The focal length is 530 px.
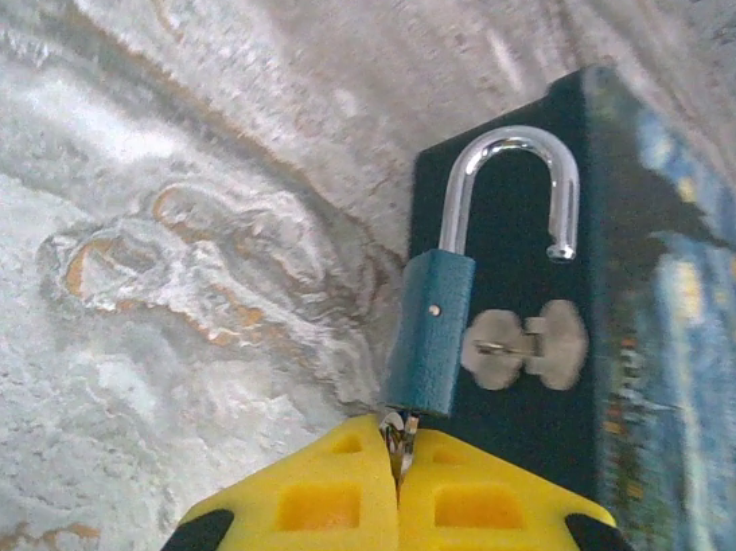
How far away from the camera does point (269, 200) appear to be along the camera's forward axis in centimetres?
16.1

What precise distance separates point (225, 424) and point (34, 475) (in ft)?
0.140

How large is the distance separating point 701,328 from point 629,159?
0.207ft

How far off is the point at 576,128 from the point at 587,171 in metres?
0.014

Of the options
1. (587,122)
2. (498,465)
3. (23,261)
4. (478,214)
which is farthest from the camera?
(478,214)

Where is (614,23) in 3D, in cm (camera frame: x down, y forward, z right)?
(-17.9, 36.0, 17.5)

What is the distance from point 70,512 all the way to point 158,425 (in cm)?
2.4

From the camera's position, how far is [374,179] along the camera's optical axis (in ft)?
0.622

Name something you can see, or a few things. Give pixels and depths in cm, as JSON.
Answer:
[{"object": "bench", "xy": [156, 206], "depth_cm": 13.9}, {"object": "padlock", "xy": [428, 333], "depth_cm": 8.0}, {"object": "key", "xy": [396, 432], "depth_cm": 8.5}, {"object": "box", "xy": [681, 380], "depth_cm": 15.2}]

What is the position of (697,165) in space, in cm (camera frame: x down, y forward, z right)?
(-4.2, 19.4, 12.6)

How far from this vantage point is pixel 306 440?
6.15 inches

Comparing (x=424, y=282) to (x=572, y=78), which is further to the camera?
(x=572, y=78)

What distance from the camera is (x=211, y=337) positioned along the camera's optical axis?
0.470 ft

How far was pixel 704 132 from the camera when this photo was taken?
0.455 meters

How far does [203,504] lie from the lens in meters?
0.068

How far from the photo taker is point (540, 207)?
0.482 feet

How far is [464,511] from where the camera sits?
7.3 cm

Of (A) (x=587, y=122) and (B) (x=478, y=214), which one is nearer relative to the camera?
(A) (x=587, y=122)
